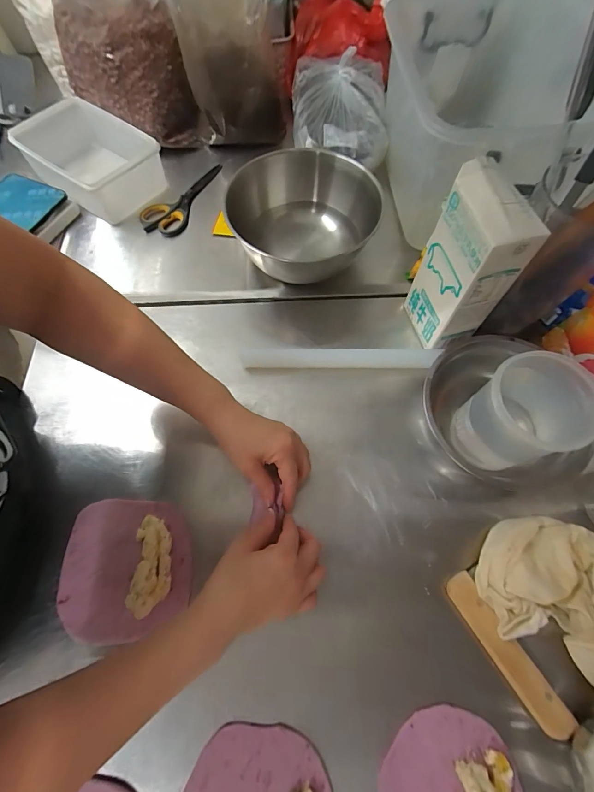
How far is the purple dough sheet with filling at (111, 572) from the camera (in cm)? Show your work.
Endpoints: (123, 499), (123, 644)
Physical span ≈ 16.1 cm
Apparent span = 644 - 499 = 145 px
Focal length ≈ 350 px
Depth = focal length × physical span / apparent span = 350 × 16.1 / 145 = 38.9 cm
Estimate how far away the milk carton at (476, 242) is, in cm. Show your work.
Endpoints: (515, 187), (412, 325)
Physical span ≈ 20.7 cm
Apparent span = √((515 - 412)² + (325 - 187)²) = 172 px
Depth = focal length × physical span / apparent span = 350 × 20.7 / 172 = 42.1 cm
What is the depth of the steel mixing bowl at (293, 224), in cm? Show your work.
Endpoints: (224, 207), (383, 207)
Physical span ≈ 24.1 cm
Apparent span = 383 - 224 = 159 px
Depth = focal length × physical span / apparent span = 350 × 24.1 / 159 = 53.1 cm
